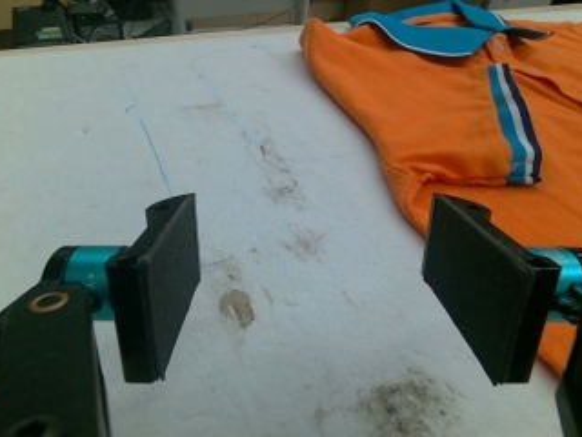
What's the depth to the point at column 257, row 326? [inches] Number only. 5.5
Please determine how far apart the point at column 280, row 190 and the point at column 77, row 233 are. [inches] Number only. 3.7
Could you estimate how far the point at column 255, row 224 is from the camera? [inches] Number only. 7.0
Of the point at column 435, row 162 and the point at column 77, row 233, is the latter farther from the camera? no
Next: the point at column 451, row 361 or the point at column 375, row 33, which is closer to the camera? point at column 451, row 361
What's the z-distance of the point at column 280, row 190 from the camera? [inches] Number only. 7.8
